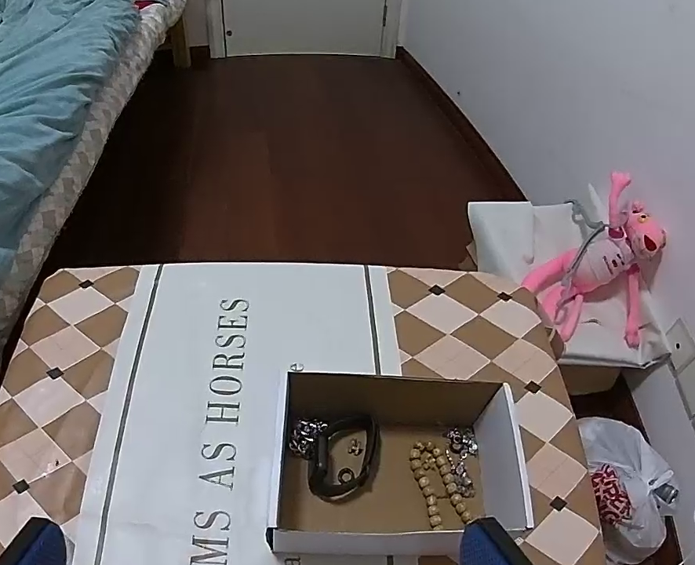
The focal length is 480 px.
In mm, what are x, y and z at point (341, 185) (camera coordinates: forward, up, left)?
(1455, 296, 11)

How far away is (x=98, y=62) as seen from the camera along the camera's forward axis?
2.586 feet

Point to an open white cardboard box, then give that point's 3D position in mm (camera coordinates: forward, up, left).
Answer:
(506, 453), at (339, -123, -125)

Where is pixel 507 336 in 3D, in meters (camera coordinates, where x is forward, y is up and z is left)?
(0.496, -0.051, -0.172)

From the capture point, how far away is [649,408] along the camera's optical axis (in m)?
0.86

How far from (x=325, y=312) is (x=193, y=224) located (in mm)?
884

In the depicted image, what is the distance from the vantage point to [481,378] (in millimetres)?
453

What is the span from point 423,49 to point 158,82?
1219 mm

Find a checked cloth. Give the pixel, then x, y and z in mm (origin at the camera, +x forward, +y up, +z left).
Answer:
(50, 413), at (365, -111, 268)

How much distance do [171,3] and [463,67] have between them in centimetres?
109.3

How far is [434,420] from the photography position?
0.40 m

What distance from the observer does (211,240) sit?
121.8 centimetres

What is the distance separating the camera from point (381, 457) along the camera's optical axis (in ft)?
1.25

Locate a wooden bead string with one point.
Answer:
(438, 484)

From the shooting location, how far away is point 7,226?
0.47m

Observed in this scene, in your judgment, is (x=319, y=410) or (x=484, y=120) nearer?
(x=319, y=410)

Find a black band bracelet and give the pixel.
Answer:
[340,458]

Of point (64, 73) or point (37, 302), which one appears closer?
point (37, 302)

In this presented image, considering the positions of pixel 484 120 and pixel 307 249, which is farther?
pixel 484 120

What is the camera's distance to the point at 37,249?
0.56m

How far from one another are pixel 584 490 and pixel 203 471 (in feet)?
1.13
